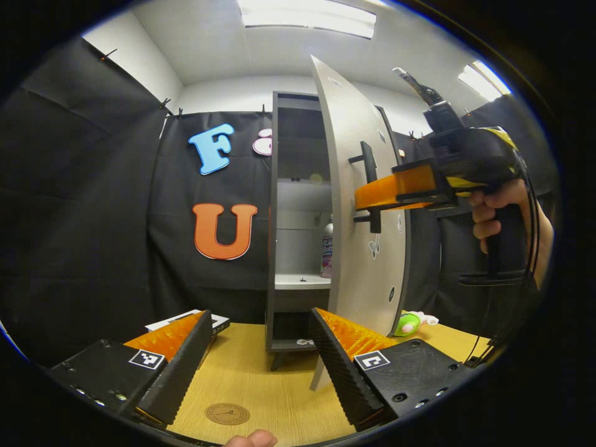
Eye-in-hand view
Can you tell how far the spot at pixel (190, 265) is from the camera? 79.0 cm
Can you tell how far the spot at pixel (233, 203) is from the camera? 91.0 cm
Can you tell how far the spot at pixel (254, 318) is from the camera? 79.0 cm
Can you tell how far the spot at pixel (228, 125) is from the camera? 100.2 cm
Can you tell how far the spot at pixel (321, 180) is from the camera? 77.3 cm
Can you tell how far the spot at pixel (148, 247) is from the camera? 72.8 cm
